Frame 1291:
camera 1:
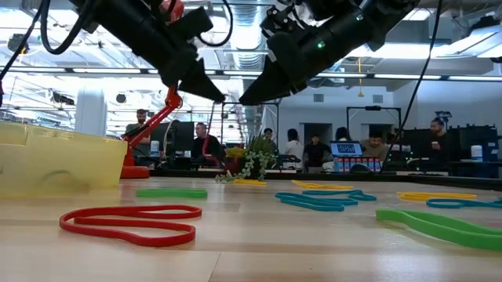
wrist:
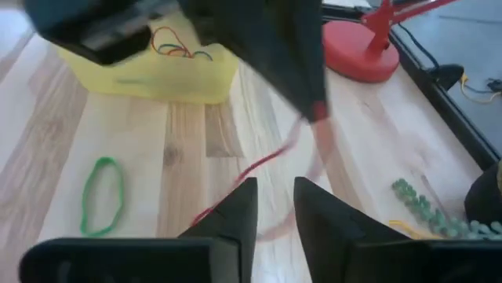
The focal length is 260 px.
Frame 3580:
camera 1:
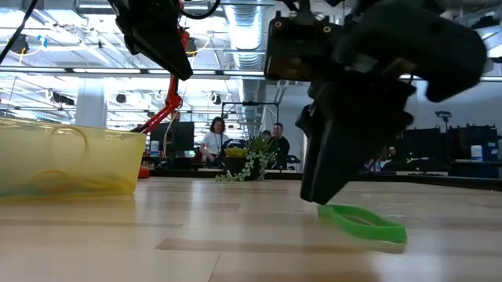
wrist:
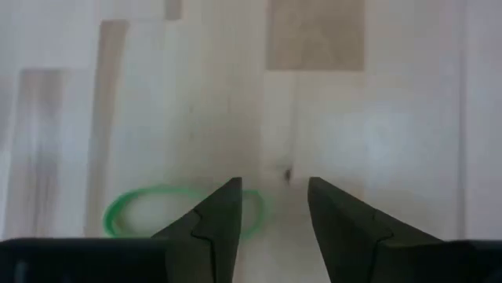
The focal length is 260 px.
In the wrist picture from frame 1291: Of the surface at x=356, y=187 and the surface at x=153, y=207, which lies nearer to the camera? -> surface at x=153, y=207
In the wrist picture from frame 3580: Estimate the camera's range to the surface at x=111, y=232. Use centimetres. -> 12.4
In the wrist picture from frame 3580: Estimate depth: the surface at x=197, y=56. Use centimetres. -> 12.6
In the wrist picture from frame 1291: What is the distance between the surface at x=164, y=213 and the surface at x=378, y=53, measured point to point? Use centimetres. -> 40.4
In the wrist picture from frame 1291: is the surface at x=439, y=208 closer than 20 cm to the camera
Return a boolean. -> False
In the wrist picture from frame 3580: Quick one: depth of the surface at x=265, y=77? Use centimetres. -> 12.2
